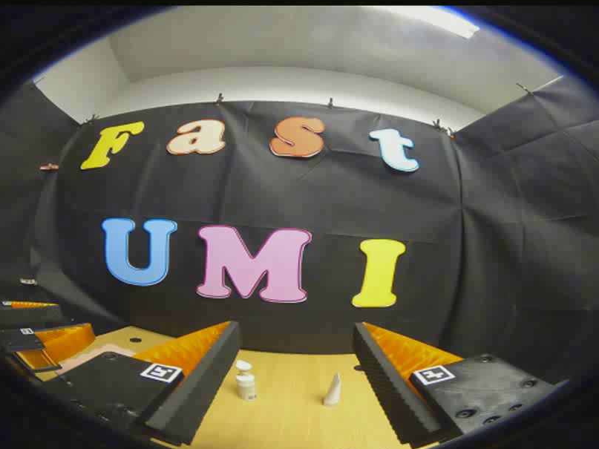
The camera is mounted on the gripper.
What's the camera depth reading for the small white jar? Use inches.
around 15.4 inches

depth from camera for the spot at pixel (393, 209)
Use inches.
around 30.9 inches

